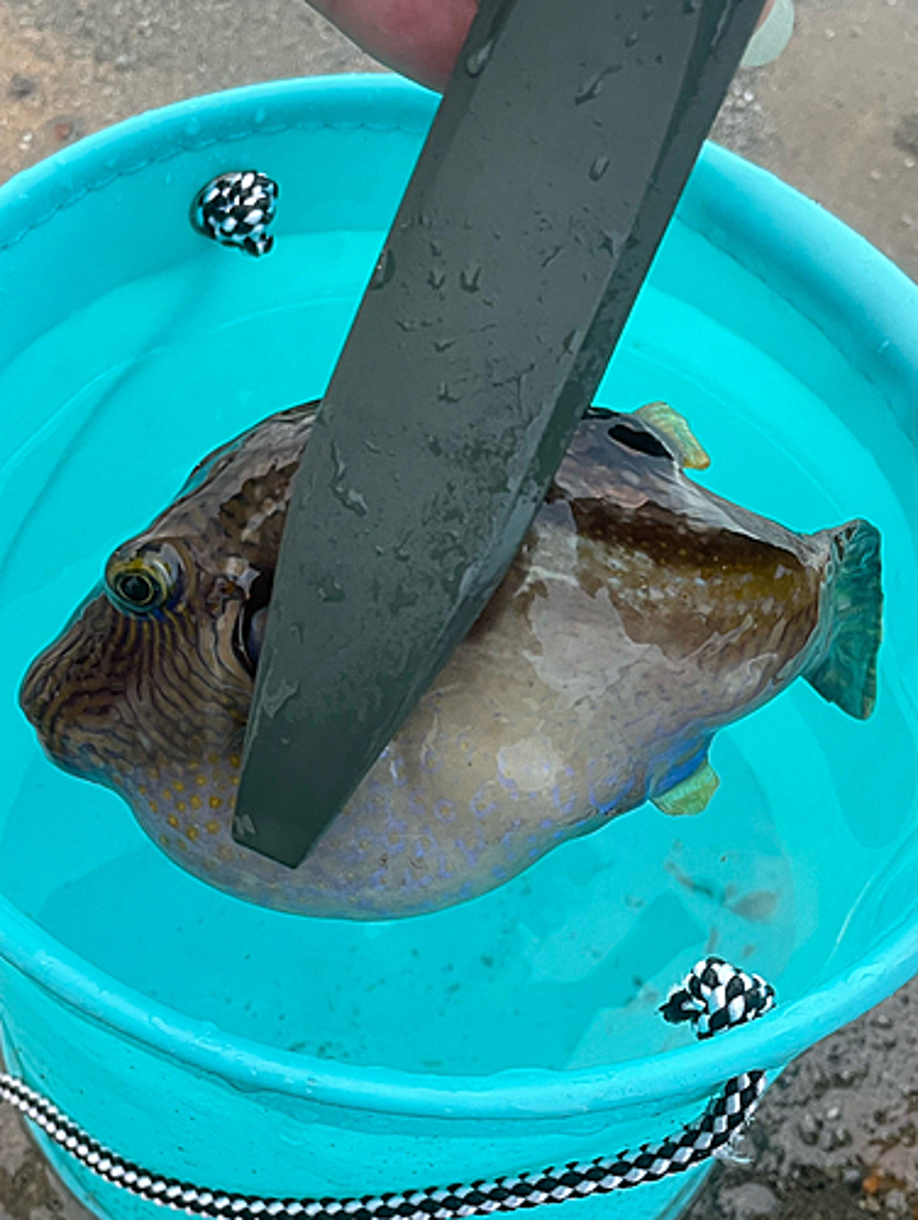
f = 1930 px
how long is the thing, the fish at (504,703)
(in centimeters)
18.5 centimeters
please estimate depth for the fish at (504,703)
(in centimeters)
41.5 centimeters
